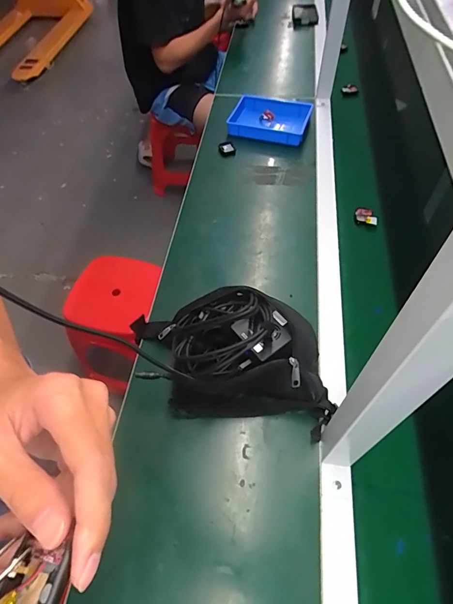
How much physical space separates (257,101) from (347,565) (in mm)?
1027

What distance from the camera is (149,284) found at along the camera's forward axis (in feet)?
3.557

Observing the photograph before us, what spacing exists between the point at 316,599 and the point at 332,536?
6.8 cm

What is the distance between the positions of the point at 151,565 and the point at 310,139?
918 millimetres

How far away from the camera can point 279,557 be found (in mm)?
458

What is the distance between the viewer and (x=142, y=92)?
146.2cm

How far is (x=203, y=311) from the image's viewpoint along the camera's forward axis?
0.577m

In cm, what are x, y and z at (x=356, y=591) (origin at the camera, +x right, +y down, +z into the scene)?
(15.2, 33.8, 43.7)

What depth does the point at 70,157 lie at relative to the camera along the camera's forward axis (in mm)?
2036

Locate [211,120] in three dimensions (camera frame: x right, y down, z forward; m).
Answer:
(-0.041, -0.490, 1.007)

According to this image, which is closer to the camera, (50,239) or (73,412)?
(73,412)

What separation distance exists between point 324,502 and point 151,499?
227 millimetres

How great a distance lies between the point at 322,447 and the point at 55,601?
1.407 ft

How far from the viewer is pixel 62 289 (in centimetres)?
156.6

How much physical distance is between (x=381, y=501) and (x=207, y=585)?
245 mm

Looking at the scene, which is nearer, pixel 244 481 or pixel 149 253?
pixel 244 481

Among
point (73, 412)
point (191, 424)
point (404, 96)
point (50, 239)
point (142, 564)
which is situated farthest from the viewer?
point (50, 239)

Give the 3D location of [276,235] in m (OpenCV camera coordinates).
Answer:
(0.105, -0.139, 0.783)

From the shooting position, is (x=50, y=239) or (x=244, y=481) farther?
(x=50, y=239)

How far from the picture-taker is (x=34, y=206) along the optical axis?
1871mm

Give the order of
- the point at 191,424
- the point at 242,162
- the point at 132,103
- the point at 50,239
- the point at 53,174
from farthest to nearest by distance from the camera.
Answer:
the point at 132,103 > the point at 53,174 > the point at 50,239 > the point at 242,162 > the point at 191,424

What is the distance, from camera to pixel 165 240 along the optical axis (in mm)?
1805

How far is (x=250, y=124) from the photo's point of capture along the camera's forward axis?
966 mm
